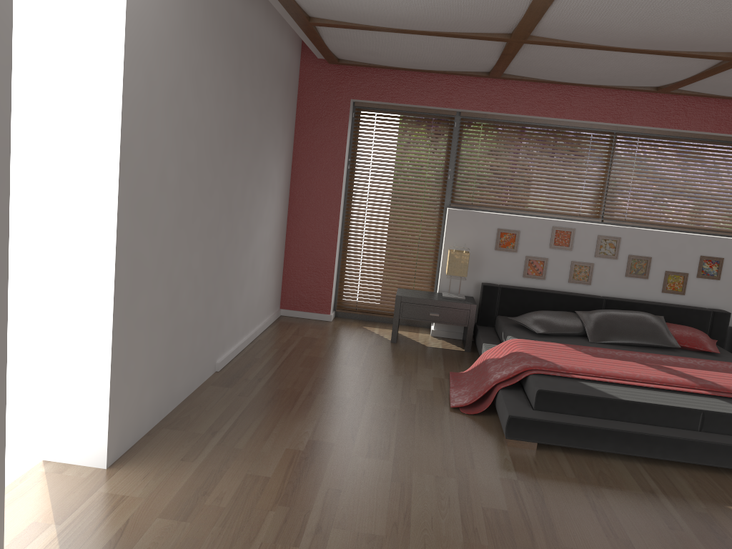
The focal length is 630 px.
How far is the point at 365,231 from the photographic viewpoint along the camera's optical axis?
244 inches

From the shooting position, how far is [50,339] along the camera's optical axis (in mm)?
2773

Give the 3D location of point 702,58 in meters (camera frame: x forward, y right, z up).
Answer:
(4.11, 2.18, 1.40)

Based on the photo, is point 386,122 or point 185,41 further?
point 386,122

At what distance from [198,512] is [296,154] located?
3982 millimetres

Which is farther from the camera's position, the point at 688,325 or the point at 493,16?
the point at 688,325

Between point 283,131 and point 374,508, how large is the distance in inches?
143

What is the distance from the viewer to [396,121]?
19.7 ft

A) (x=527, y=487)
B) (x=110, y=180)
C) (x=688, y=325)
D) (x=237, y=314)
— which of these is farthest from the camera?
(x=688, y=325)

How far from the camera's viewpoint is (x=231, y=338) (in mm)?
4601

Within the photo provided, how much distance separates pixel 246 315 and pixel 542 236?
274 centimetres

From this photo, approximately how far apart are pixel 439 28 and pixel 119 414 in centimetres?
287

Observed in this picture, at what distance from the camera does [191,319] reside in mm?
3724

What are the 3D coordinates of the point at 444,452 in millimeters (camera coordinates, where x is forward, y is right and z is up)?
(3388, 418, -949)

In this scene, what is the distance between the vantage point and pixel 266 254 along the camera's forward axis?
17.7 ft

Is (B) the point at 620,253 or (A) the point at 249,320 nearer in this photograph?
(A) the point at 249,320

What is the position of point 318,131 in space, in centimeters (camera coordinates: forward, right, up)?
(591, -44, 133)

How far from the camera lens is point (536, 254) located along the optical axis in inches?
228

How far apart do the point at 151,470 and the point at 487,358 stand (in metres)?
2.53

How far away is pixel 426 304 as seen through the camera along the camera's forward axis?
216 inches

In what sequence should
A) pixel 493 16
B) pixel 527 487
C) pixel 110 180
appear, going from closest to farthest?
1. pixel 110 180
2. pixel 527 487
3. pixel 493 16

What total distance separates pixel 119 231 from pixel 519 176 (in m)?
4.23

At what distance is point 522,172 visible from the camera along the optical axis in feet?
19.5
